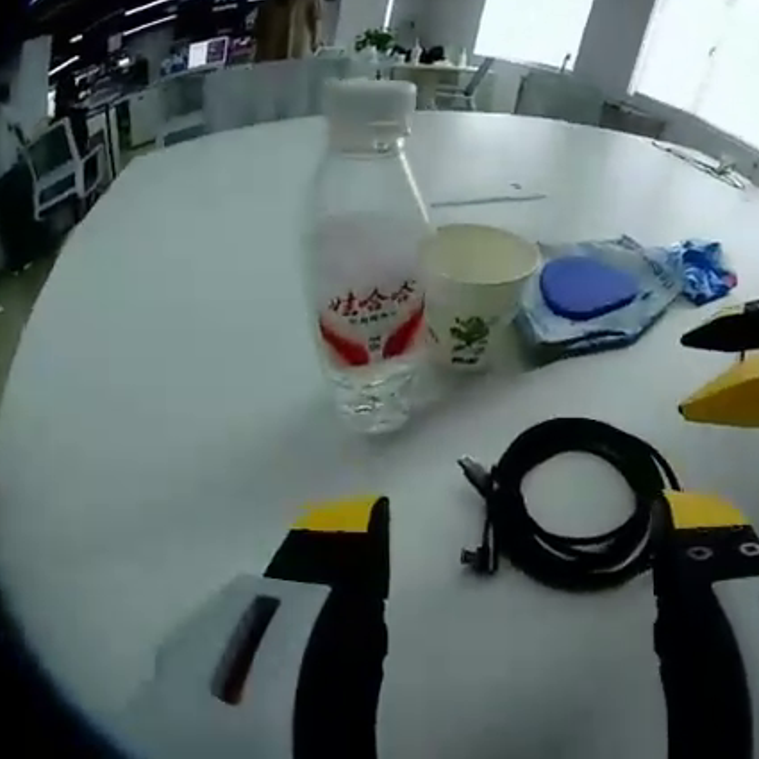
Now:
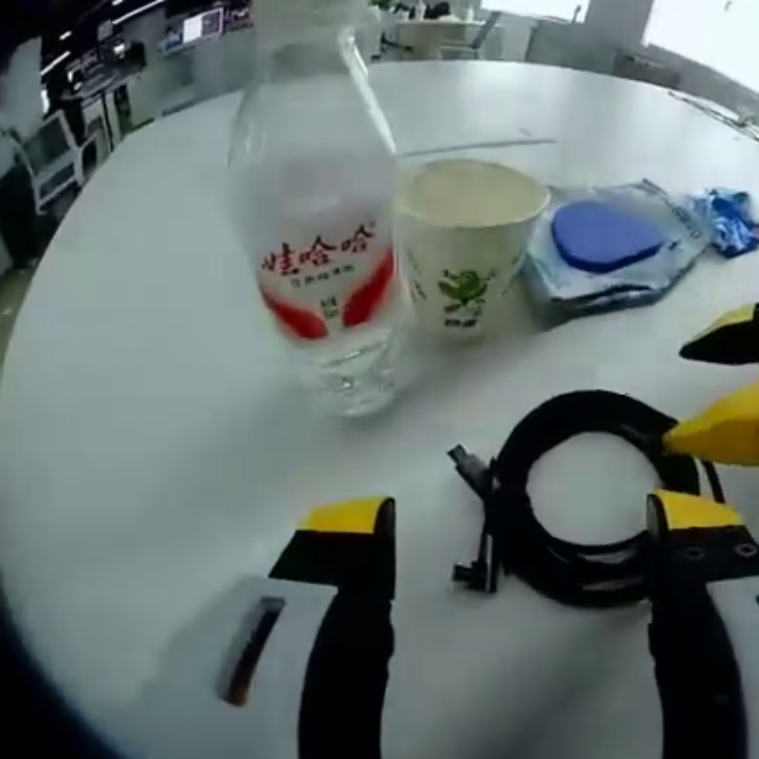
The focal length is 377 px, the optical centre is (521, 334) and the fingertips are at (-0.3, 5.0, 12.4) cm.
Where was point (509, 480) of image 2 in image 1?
[507, 484]
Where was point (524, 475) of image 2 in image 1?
[518, 482]
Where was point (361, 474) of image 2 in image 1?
[379, 480]
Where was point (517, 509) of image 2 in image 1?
[513, 507]
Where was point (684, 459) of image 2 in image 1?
[653, 472]
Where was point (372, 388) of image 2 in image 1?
[391, 410]
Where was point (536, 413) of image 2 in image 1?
[528, 433]
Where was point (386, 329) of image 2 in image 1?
[411, 362]
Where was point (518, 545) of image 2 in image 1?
[514, 537]
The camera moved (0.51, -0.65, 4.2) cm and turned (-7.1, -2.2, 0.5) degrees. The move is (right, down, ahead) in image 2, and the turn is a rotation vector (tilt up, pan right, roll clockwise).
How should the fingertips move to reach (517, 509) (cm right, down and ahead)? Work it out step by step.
In image 1: (513, 507)
Lens distortion: small
Without the rotation = (513, 507) rotated by (7.1, 2.2, -0.5) degrees = (529, 453)
Parallax in y = 453 - 509 = -56 px
Pixels from centre = 453 - 334 = 119 px
Depth = (focal length * move down - pixels from centre * move ahead) / parallax = (377 * (-0.65) - 119 * 4.2) / (-56) = (-245.05 - 499.8) / (-56) = -744.85 / (-56) = 13.3 cm
Right of the camera ~ -0.2 cm
Down from the camera ~ 6.7 cm
From the fingertips = (right, down, depth) - fingertips = (-0.2, 6.7, 13.3) - (-0.3, 5.0, 12.4) = (0.1, 1.7, 0.9) cm
Between the fingers? maybe
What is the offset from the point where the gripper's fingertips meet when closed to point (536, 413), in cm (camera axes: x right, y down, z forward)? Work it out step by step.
In image 1: (528, 433)
Lens distortion: too large to triangulate
Depth by eye ~ 18.0 cm
Right of the camera = (x - centre x) * depth / focal length = (536 - 521) * 18.0 / 377 = 0.7 cm
Down from the camera = (y - centre y) * depth / focal length = (413 - 334) * 18.0 / 377 = 3.8 cm
From the fingertips = (right, down, depth) - fingertips = (0.7, 3.8, 18.0) - (-0.3, 5.0, 12.4) = (1.0, -1.2, 5.6) cm
Between the fingers? no
